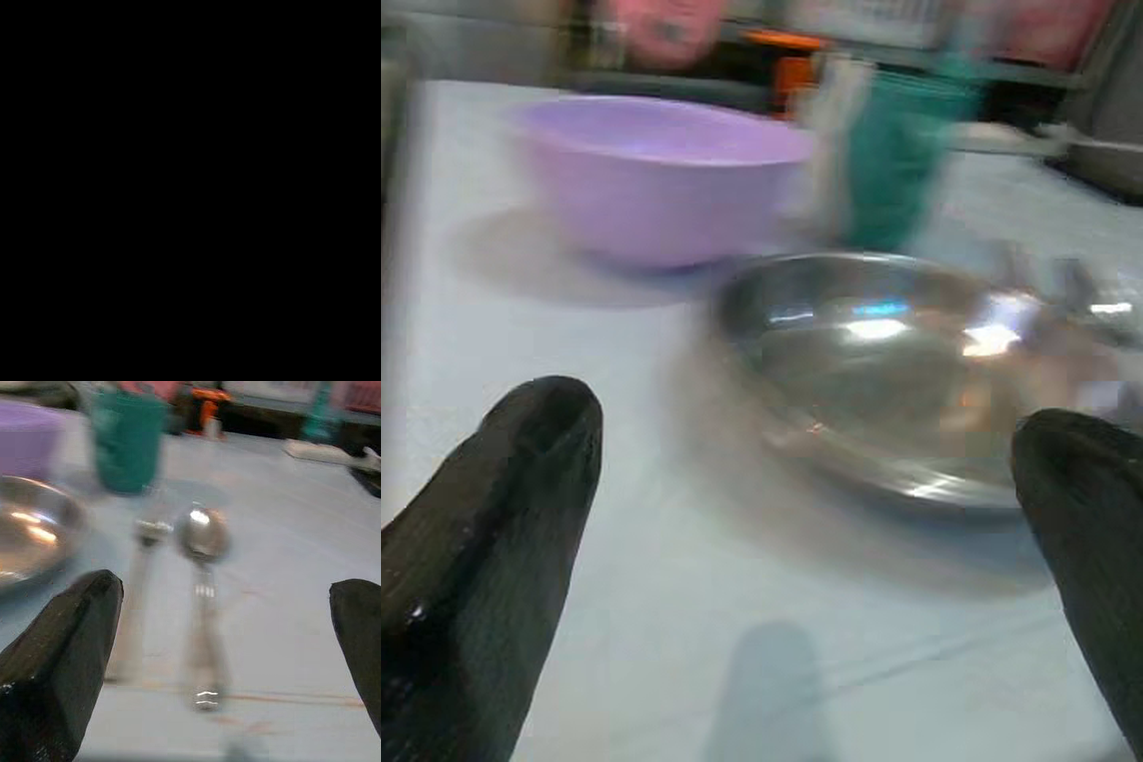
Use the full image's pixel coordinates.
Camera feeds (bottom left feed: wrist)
Looking through the camera, point (125, 451) is about 30.5 cm away.
Looking through the camera, the fork seen at (137, 596) is about 21.5 cm away.
Looking through the camera, point (23, 578) is about 18.1 cm away.
Looking through the camera, point (110, 443) is about 30.1 cm away.
Looking through the camera, point (55, 746) is about 6.3 cm away.
